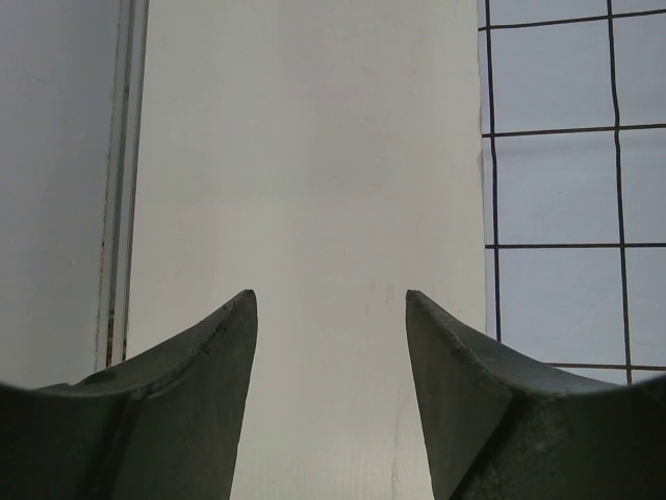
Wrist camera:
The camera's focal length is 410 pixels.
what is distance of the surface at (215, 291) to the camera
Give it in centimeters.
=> approximately 32.2 cm
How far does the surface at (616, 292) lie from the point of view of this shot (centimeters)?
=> approximately 27.3 cm
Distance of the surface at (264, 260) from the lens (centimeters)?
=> approximately 31.7 cm
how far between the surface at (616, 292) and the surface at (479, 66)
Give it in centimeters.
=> approximately 18.8 cm
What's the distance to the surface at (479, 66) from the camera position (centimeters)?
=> approximately 29.9 cm
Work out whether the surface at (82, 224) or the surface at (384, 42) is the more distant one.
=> the surface at (82, 224)
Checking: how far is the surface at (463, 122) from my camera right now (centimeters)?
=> approximately 29.8 cm
